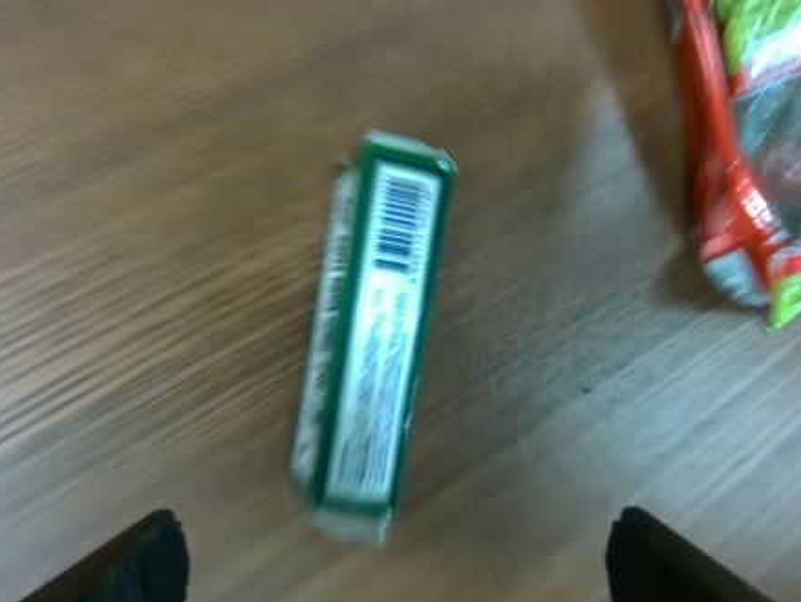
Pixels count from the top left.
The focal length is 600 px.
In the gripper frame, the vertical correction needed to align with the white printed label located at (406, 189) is 0.038 meters up.
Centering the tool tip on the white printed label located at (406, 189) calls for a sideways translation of 0.002 meters to the right.
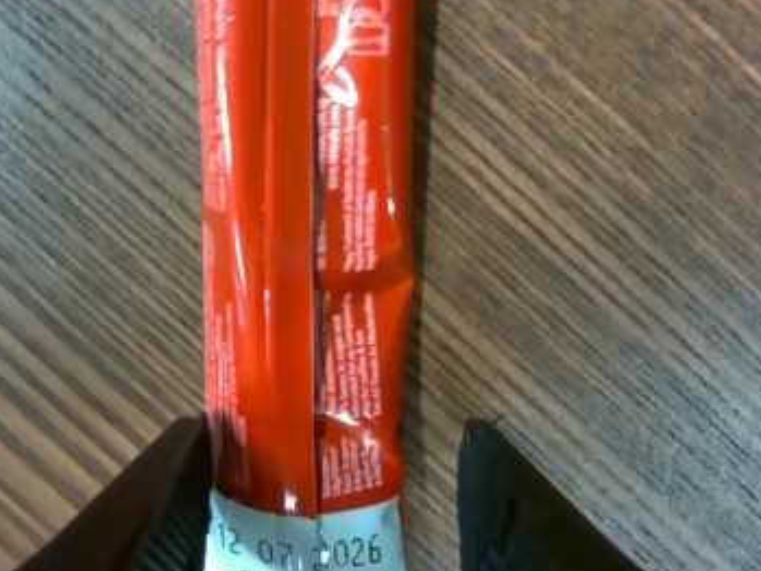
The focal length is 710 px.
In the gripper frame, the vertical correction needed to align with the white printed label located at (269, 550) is 0.010 meters down.
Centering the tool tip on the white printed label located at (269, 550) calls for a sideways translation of 0.008 meters to the left.
